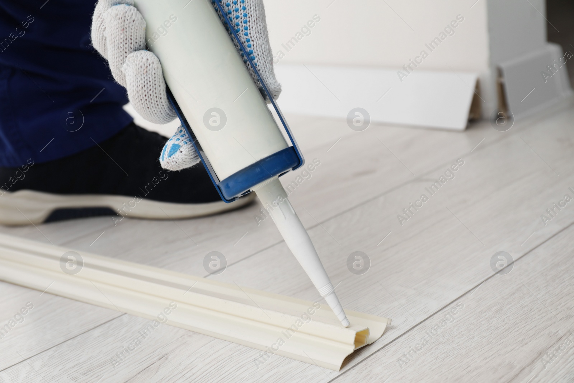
distant one of the baseboard leaning against wall seen at (381, 94), the white sealant tube seen at (298, 241) = baseboard leaning against wall
the white sealant tube seen at (298, 241) ↔ the baseboard leaning against wall seen at (381, 94) distance (millimeters) = 473
